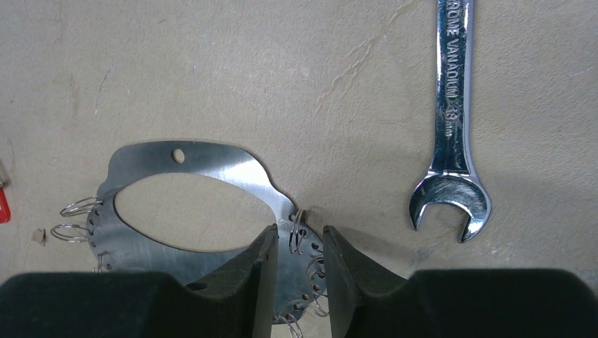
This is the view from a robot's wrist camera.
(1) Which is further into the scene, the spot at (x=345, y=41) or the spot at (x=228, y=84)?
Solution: spot at (x=228, y=84)
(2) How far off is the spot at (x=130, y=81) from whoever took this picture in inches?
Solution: 6.9
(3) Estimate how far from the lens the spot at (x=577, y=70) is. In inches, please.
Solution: 4.6
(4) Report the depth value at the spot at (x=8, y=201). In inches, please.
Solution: 9.1
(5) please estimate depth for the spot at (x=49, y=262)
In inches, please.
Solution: 9.4
